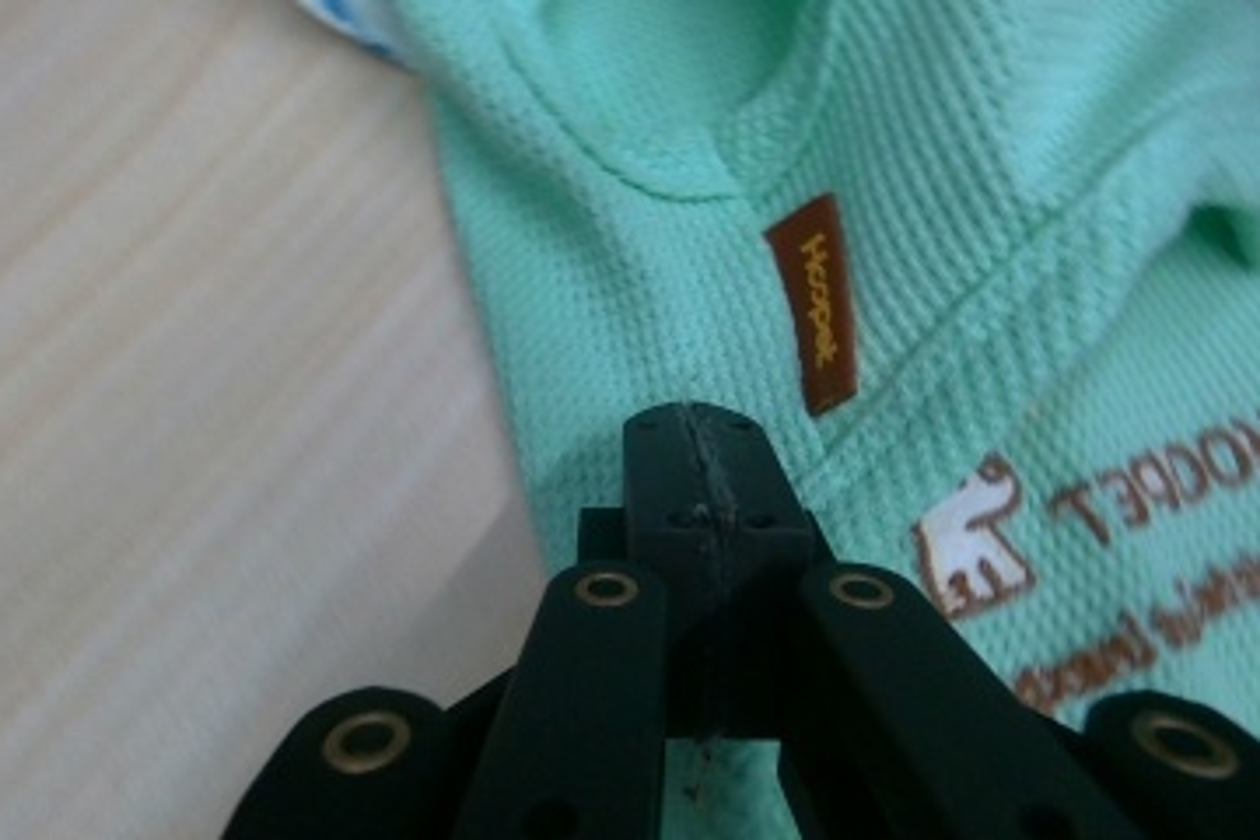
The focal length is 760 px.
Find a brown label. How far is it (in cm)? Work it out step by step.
Location: (806, 239)
Edge pixels: (799, 211), (844, 402)
Span in pixels = sqrt((844 - 799)^2 + (402 - 211)^2) = 196 px
Physical span ≈ 2.8 cm
Distance = focal length * physical span / span in pixels = 760 * 2.8 / 196 = 10.9 cm
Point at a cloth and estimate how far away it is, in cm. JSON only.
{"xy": [1086, 460], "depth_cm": 11.9}
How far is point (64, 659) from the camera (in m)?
0.105
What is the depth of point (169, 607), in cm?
10.8
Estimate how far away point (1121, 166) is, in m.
0.115
